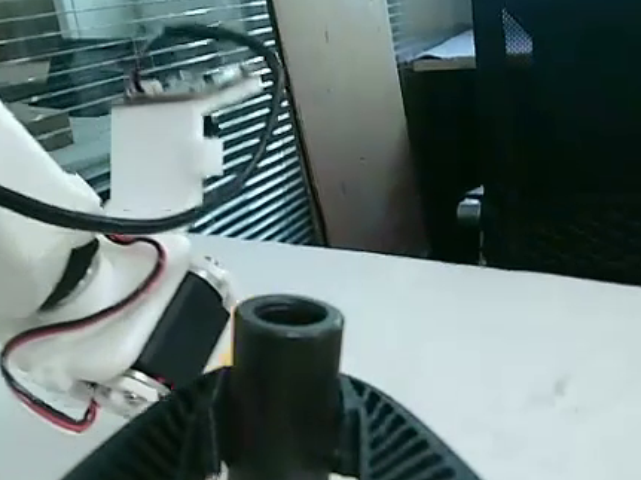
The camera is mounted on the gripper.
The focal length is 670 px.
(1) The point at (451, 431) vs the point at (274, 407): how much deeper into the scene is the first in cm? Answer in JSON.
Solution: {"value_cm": 20.0}
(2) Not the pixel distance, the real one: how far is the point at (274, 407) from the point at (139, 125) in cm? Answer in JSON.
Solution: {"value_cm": 17.5}
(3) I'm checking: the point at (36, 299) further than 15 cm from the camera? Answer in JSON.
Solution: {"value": true}
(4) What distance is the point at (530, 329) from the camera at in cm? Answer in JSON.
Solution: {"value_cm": 39.5}
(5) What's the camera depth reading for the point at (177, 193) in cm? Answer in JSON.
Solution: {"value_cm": 25.6}
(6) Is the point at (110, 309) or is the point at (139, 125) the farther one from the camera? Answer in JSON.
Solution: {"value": "point at (139, 125)"}
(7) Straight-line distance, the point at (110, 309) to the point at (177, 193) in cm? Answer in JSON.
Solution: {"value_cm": 5.5}
